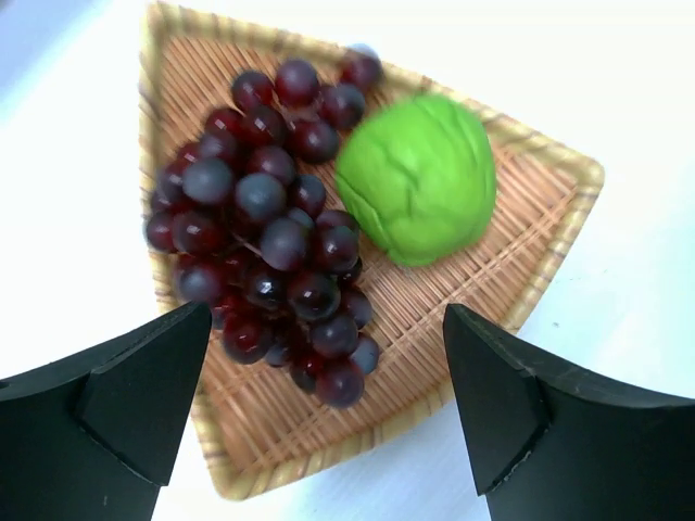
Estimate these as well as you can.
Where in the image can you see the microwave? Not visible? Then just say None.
None
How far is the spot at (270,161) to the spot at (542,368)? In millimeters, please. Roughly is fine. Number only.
129
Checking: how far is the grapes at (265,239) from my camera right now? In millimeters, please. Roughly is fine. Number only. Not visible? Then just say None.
160
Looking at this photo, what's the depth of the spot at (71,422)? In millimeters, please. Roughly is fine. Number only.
75
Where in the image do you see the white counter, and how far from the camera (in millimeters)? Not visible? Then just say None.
(608,65), 244mm
